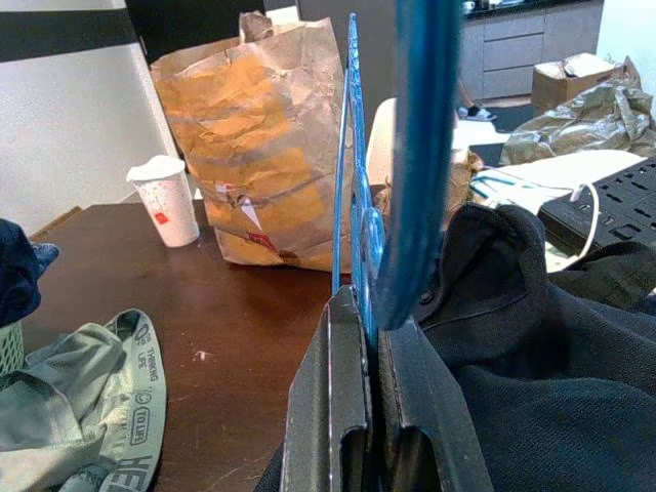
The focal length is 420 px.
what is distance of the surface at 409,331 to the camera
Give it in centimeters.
Its depth is about 8.1 centimeters.
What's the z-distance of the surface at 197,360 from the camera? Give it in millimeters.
It's roughly 433 millimeters from the lens.
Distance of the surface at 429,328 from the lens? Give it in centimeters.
It's about 24.8 centimeters away.
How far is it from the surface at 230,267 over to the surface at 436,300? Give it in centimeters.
Estimated: 40.4 centimeters.
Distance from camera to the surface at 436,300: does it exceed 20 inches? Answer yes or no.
No.
